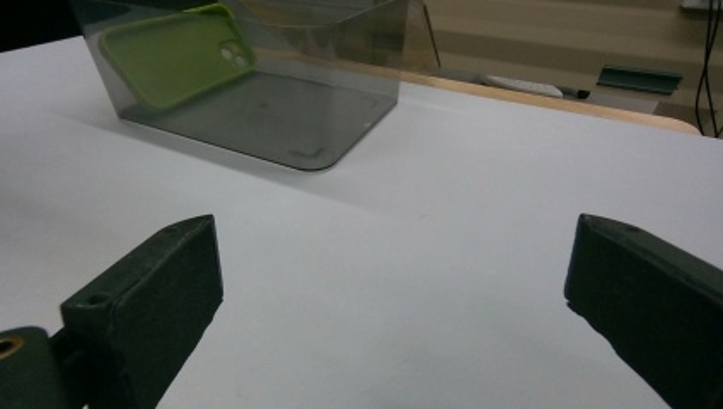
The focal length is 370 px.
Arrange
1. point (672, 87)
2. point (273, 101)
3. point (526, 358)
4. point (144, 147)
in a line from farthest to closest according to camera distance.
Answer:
point (672, 87) → point (144, 147) → point (273, 101) → point (526, 358)

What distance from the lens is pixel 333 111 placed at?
0.25m

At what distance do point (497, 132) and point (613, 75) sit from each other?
115.2cm

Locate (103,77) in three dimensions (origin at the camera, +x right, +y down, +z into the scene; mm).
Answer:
(-216, -108, 308)

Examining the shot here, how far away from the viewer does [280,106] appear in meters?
0.24

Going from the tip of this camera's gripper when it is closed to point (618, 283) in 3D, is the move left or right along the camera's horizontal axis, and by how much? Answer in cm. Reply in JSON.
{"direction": "right", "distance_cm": 4.4}

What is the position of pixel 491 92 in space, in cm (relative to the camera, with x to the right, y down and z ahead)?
(16.0, -13.6, 44.7)

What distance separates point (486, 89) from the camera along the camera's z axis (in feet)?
1.51

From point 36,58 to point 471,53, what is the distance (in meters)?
1.25

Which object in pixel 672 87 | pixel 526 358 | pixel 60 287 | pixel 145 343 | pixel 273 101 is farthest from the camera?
pixel 672 87

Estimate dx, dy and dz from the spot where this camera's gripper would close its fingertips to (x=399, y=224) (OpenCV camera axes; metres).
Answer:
(0.015, 0.003, 0.113)

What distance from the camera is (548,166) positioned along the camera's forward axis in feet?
0.93

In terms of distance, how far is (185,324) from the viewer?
74 millimetres

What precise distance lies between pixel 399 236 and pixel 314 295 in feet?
0.21

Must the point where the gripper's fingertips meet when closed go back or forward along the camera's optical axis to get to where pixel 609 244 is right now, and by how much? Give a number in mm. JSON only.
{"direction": "back", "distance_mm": 36}

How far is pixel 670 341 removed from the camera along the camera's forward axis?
0.215ft

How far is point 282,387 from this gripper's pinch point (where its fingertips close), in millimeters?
82

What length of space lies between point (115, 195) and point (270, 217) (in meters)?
0.11

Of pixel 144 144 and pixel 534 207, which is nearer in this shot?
pixel 534 207

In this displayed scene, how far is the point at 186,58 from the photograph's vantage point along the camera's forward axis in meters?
0.25

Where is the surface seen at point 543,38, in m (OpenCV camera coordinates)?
(0.602, -0.550, 1.208)

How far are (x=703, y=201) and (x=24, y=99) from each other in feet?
1.91

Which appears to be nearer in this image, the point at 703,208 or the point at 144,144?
the point at 703,208

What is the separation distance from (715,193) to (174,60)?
393mm

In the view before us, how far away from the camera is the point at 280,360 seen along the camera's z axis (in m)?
0.15

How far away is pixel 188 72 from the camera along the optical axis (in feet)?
0.85

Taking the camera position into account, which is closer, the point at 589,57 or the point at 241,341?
the point at 241,341
